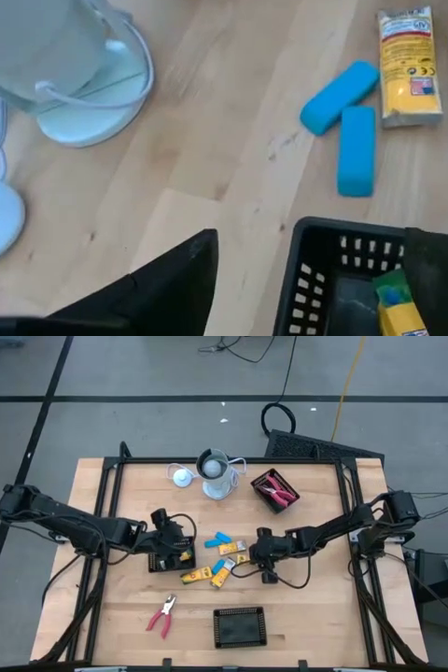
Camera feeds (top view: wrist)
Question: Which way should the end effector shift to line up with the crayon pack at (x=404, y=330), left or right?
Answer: Right.

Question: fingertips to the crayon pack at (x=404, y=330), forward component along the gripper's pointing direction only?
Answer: Approximately 32 mm.

